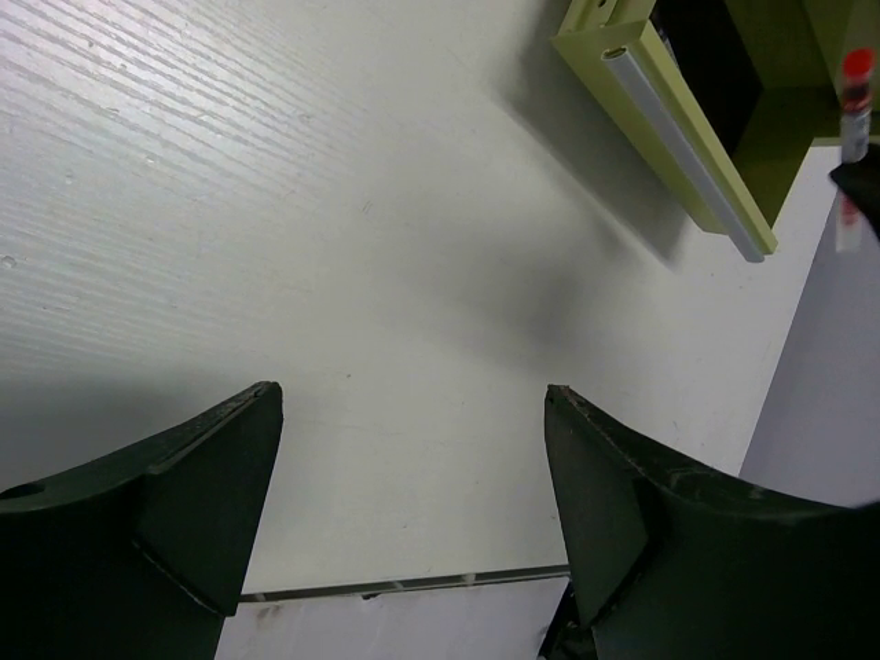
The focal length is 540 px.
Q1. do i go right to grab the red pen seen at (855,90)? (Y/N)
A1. Y

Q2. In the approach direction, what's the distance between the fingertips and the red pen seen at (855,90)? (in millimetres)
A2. The red pen seen at (855,90): 139 millimetres.

